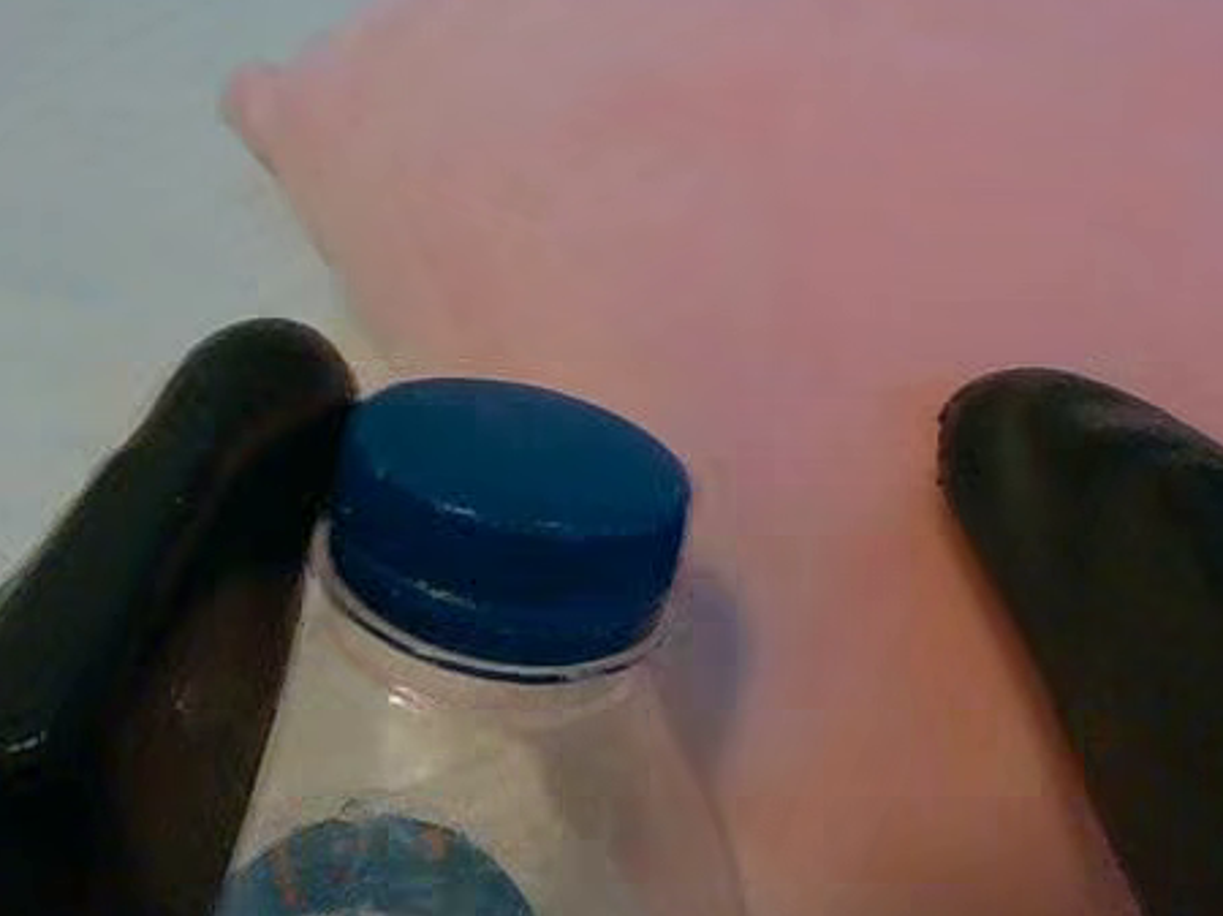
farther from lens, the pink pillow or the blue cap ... The pink pillow
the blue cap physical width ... 1.1 inches
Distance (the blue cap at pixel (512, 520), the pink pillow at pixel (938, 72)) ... 3.6 inches
